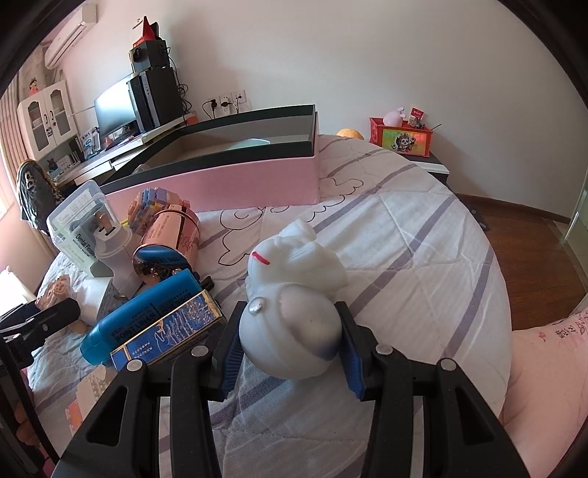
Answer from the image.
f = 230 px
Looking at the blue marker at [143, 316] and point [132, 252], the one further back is point [132, 252].
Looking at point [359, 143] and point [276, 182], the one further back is point [359, 143].
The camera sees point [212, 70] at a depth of 99.6 centimetres.
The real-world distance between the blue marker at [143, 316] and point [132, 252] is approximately 6.0 centimetres.
